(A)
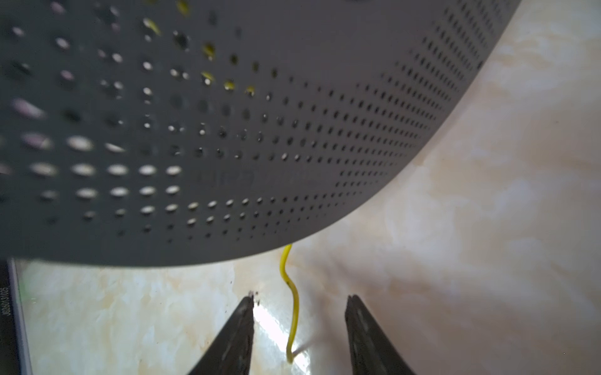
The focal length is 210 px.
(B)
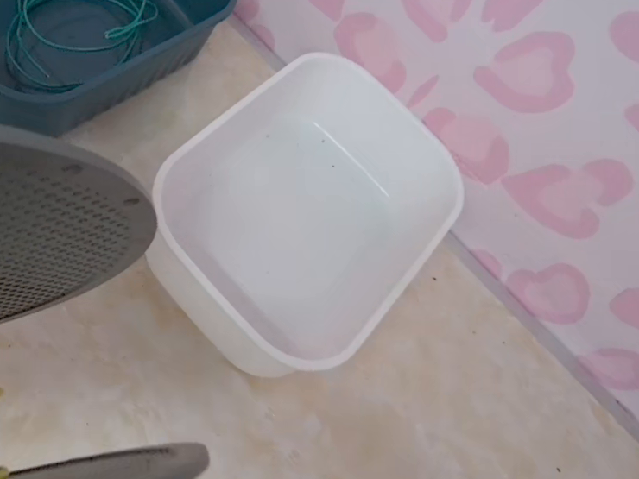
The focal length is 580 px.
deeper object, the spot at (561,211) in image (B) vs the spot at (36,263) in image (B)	The spot at (561,211) in image (B)
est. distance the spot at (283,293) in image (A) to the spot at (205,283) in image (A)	63 millimeters
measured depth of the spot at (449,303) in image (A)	97 millimeters
